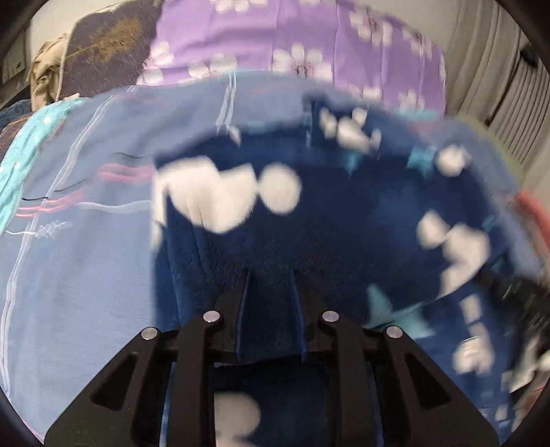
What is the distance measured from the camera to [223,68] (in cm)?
58.0

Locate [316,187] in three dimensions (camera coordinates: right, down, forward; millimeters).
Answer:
(31, -27, 150)

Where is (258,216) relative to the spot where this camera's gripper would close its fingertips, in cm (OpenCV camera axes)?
(-0.9, -3.9, 0.2)

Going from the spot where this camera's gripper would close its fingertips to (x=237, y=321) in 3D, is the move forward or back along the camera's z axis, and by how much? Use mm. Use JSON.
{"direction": "back", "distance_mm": 55}

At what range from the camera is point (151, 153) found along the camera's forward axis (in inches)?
8.03

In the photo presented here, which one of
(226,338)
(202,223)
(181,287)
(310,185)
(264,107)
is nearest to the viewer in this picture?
(226,338)

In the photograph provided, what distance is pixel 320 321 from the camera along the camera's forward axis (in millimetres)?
73

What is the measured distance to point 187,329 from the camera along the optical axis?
0.065 m

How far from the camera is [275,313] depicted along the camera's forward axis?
0.326 feet

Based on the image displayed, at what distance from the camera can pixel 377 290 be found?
0.356 ft

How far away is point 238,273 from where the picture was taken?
11.1 cm

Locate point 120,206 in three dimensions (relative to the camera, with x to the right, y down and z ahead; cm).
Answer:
(-13.8, -1.6, 15.5)

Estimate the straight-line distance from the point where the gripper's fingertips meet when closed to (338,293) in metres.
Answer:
0.043

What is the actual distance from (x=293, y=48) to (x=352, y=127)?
2.213ft

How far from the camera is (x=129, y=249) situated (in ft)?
0.435

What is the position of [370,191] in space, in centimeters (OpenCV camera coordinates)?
(7.6, -2.5, 15.2)

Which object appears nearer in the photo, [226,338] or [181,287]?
[226,338]

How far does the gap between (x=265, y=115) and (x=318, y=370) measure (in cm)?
35.9

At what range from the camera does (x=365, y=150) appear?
0.617 feet

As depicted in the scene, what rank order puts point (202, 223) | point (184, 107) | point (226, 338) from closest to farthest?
point (226, 338)
point (202, 223)
point (184, 107)

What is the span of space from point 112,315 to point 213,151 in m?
0.153

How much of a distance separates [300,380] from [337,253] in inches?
2.95

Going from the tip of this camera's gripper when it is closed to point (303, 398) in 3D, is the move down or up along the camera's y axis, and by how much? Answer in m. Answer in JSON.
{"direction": "down", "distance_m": 0.048}

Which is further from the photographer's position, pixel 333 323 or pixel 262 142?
pixel 262 142

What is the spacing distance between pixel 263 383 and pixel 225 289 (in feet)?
0.175

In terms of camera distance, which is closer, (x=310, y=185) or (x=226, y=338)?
(x=226, y=338)

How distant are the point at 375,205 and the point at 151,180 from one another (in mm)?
198
